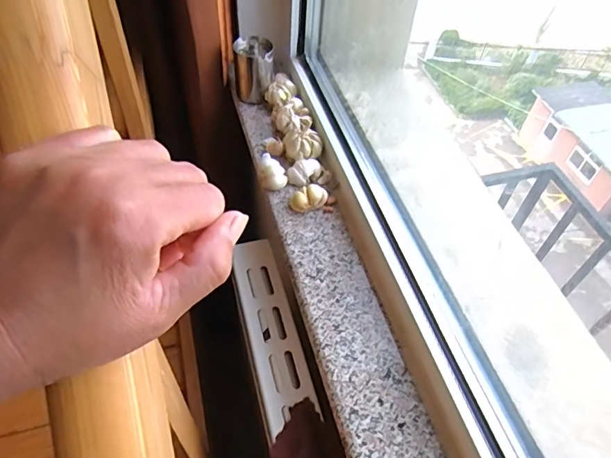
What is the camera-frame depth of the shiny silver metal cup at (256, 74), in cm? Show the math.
Edges: (251, 36), (256, 104)
Actual size parallel to the image plane: about 10.9 cm
Size in the image = sqrt((256 - 251)^2 + (104 - 36)^2) = 68 px
Focal length: about 460 px
Depth = focal length * actual size / size in the image = 460 * 10.9 / 68 = 73.7 cm
